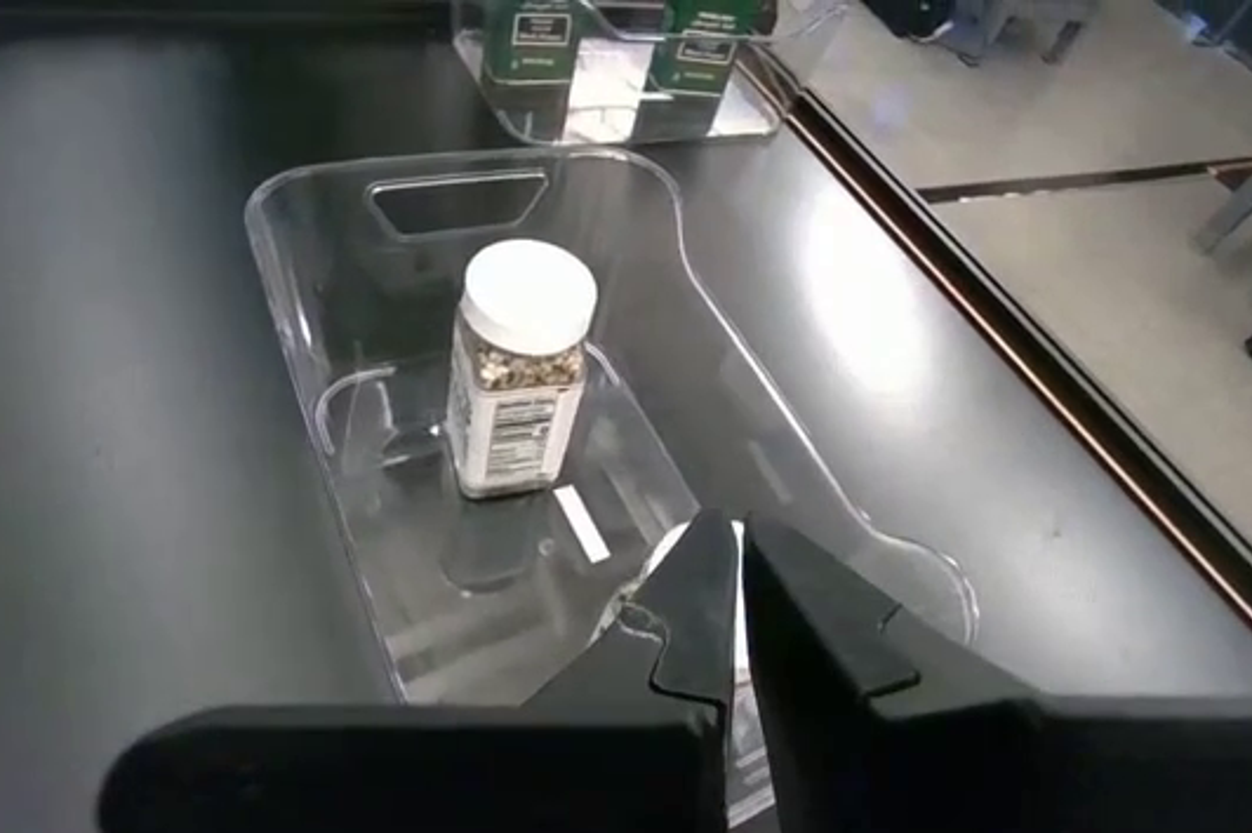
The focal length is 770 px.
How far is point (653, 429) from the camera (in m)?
0.386
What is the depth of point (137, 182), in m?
0.395
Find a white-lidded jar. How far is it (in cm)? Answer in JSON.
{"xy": [528, 302], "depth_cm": 26.4}
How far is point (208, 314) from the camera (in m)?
0.357
